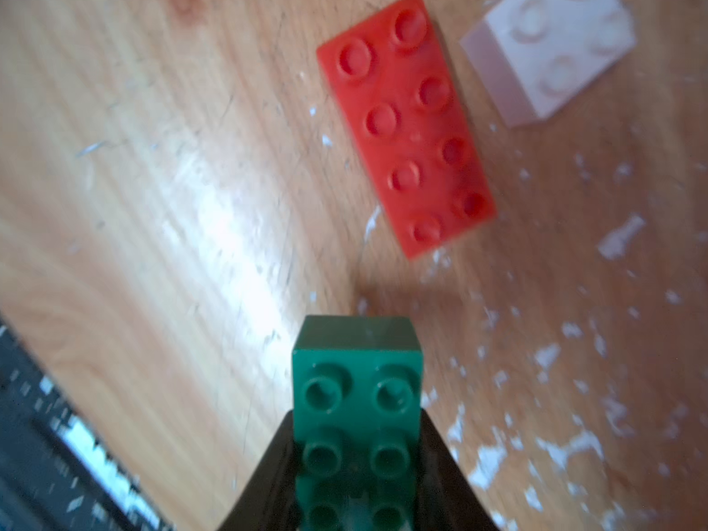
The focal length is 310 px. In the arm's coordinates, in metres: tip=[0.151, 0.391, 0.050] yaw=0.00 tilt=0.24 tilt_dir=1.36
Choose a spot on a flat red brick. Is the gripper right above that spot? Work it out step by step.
Flat red brick: pixel (405, 127)
Where the gripper would land: (358, 425)
Error right in the image ≈ 0.013 m
Error up in the image ≈ 0.083 m
Image right, in the arm's axes = (cos(yaw), sin(yaw)) = (cos(0.00), sin(0.00)) = (1.000, 0.000)
Image up, in the arm's axes = (-sin(yaw), cos(yaw)) = (0.000, 1.000)
Move = error right × image right + error up × image up = 0.013 × (1.000, 0.000) + 0.083 × (0.000, 1.000) = (0.013, 0.083) m
New position = tip + move = (0.151, 0.391) + (0.013, 0.083) = (0.164, 0.474) m
Length of the move = √(0.013² + 0.083²) = 0.084 m
Lined up (within 0.02 m)? 0.084 ≥ 0.02, so no
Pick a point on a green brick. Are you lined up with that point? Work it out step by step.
Green brick: pixel (357, 387)
Where the gripper would land: (358, 425)
Error right in the image ≈ -0.001 m
Error up in the image ≈ 0.024 m
Image right, in the arm's axes = (cos(yaw), sin(yaw)) = (cos(0.00), sin(0.00)) = (1.000, 0.000)
Image up, in the arm's axes = (-sin(yaw), cos(yaw)) = (0.000, 1.000)
Move = error right × image right + error up × image up = -0.001 × (1.000, 0.000) + 0.024 × (0.000, 1.000) = (-0.001, 0.024) m
New position = tip + move = (0.151, 0.391) + (-0.001, 0.024) = (0.150, 0.415) m
Length of the move = √((-0.001)² + 0.024²) = 0.024 m
Lined up (within 0.02 m)? 0.024 ≥ 0.02, so no
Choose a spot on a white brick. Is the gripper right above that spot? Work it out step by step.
White brick: pixel (552, 52)
Where the gripper would land: (358, 425)
Error right in the image ≈ 0.053 m
Error up in the image ≈ 0.102 m
Image right, in the arm's axes = (cos(yaw), sin(yaw)) = (cos(0.00), sin(0.00)) = (1.000, 0.000)
Image up, in the arm's axes = (-sin(yaw), cos(yaw)) = (0.000, 1.000)
Move = error right × image right + error up × image up = 0.053 × (1.000, 0.000) + 0.102 × (0.000, 1.000) = (0.053, 0.102) m
New position = tip + move = (0.151, 0.391) + (0.053, 0.102) = (0.204, 0.493) m
Length of the move = √(0.053² + 0.102²) = 0.115 m
Lined up (within 0.02 m)? 0.115 ≥ 0.02, so no
